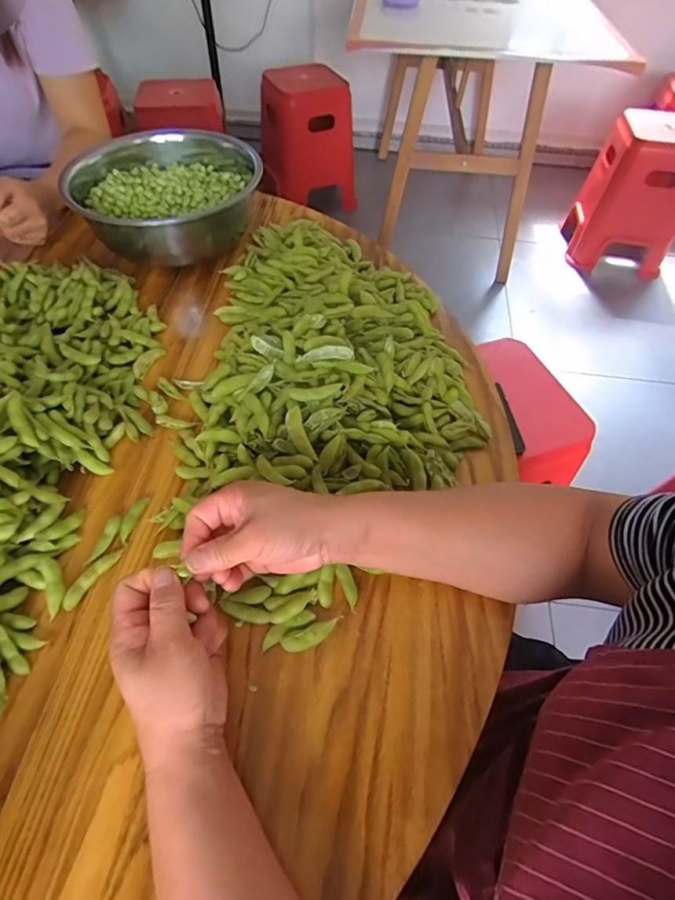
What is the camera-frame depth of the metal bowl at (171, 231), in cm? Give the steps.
Edges: (60, 178), (262, 177)
Actual span parallel to the image plane ≈ 28.6 cm
Span in the image = sqrt((262 - 60)^2 + (178 - 177)^2) = 202 px
Focal length ≈ 470 px
Depth = focal length * actual span / span in the image = 470 * 28.6 / 202 = 66.5 cm
